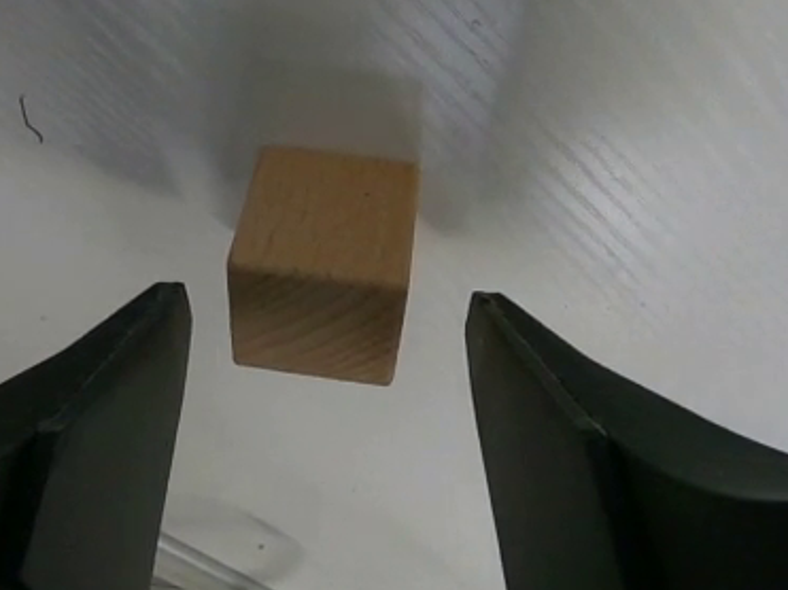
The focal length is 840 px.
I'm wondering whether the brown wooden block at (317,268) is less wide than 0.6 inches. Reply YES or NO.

NO.

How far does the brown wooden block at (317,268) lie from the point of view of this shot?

5.3 inches.

